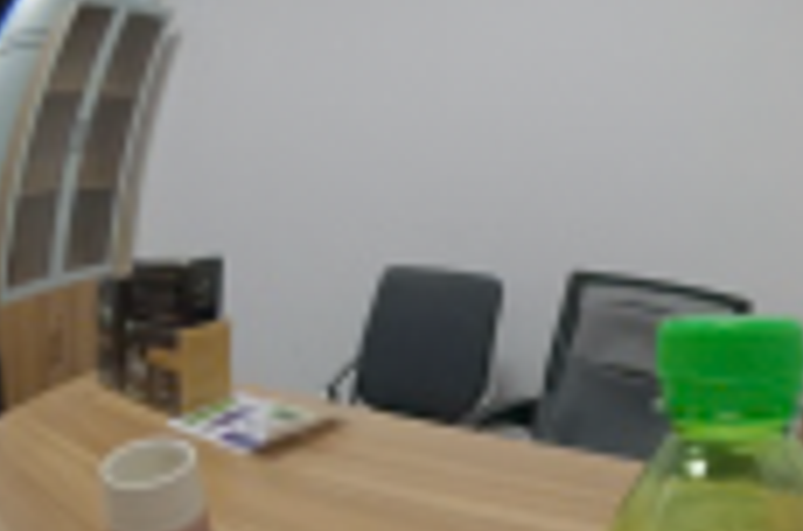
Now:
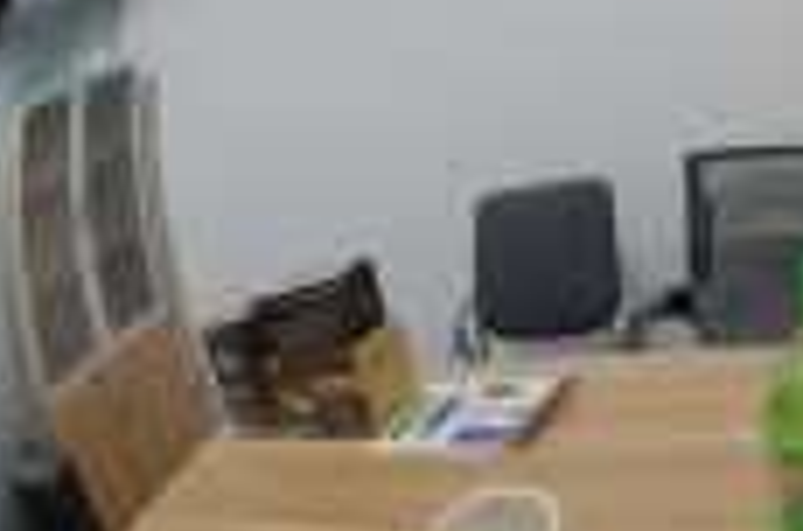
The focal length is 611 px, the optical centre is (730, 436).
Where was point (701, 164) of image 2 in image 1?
[585, 284]
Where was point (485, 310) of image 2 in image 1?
[362, 376]
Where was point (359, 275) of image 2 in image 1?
[203, 270]
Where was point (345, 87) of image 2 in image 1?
[315, 122]
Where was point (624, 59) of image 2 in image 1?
[555, 170]
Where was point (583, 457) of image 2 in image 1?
[298, 477]
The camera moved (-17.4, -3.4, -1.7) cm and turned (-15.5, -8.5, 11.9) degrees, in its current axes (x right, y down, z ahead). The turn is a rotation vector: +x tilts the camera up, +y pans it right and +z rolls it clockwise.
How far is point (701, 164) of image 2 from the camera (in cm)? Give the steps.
In image 1: (585, 284)
Lens distortion: too large to triangulate
Depth ≈ 122.8 cm
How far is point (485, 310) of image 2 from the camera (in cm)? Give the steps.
In image 1: (362, 376)
Lens distortion: too large to triangulate
Depth ≈ 141.2 cm
